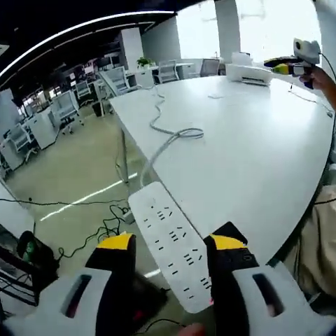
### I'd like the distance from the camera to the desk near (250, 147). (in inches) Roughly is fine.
approximately 13 in

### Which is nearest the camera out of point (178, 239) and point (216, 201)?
point (178, 239)

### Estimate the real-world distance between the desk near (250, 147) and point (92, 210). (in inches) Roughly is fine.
approximately 50 in

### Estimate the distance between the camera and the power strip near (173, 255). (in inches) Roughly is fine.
approximately 7 in

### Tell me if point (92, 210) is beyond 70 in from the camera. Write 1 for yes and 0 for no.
0

